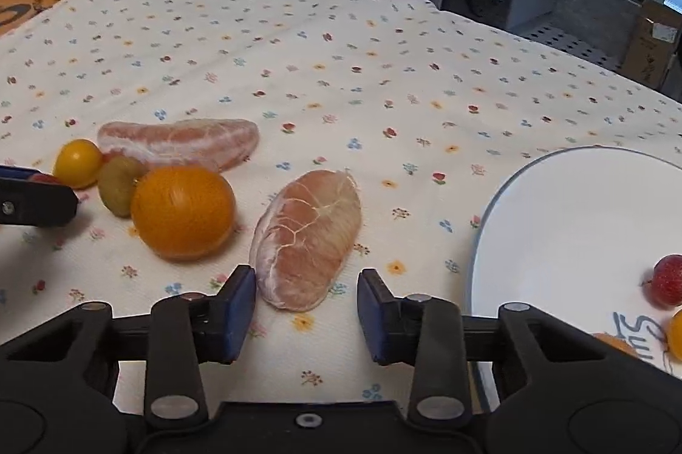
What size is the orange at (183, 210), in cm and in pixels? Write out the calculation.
Real span ~ 3.9 cm
Edges: (183, 166), (183, 260)
Apparent span = 260 - 166 = 94 px
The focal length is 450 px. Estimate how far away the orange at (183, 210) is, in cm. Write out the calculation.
Distance from the camera = focal length * real span / apparent span = 450 * 3.9 / 94 = 18.7 cm
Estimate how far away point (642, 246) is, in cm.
18.3
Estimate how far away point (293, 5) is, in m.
0.41
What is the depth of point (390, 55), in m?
0.34
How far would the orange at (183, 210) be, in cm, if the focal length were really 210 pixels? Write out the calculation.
Distance from the camera = focal length * real span / apparent span = 210 * 3.9 / 94 = 8.7 cm
